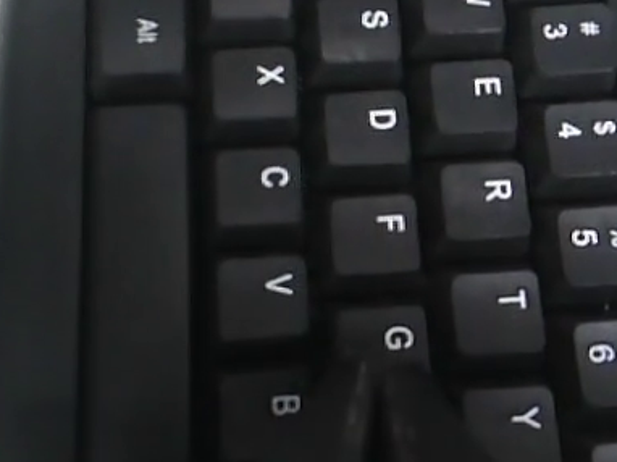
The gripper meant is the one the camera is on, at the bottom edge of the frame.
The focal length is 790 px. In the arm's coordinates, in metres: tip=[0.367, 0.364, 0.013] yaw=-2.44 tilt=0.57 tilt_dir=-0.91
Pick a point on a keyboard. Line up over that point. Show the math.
Keyboard: at (457, 130)
Going straight down, the gripper lands at: (374, 457)
Gap right in the picture ≈ 0.013 m
Gap up in the picture ≈ 0.054 m
Picture right, in the arm's axes = (cos(yaw), sin(yaw)) = (cos(-2.44), sin(-2.44)) = (-0.764, -0.645)
Picture up, in the arm's axes = (-sin(yaw), cos(yaw)) = (0.645, -0.764)
Move = gap right * picture right + gap up * picture up = 0.013 * (-0.764, -0.645) + 0.054 * (0.645, -0.764) = (0.025, -0.050) m
New position = tip + move = (0.367, 0.364) + (0.025, -0.050) = (0.392, 0.314) m
Distance to move = sqrt(0.025^2 + (-0.050)^2) = 0.056 m
Already lined up (within 0.02 m)? 0.056 >= 0.02, so no
